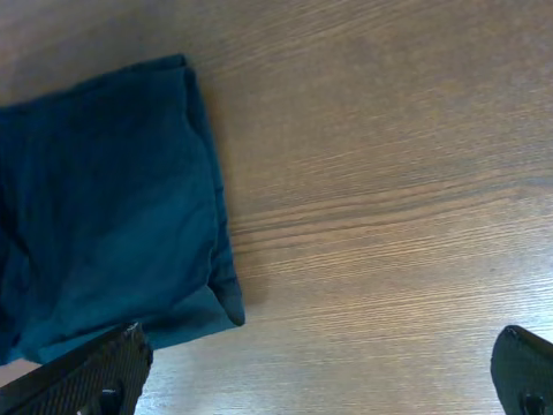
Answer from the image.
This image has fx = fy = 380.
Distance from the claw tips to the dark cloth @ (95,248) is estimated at 37.9 cm.
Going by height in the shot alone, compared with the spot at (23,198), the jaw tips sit lower.
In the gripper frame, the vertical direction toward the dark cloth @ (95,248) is down.
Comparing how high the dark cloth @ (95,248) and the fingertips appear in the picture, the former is higher.
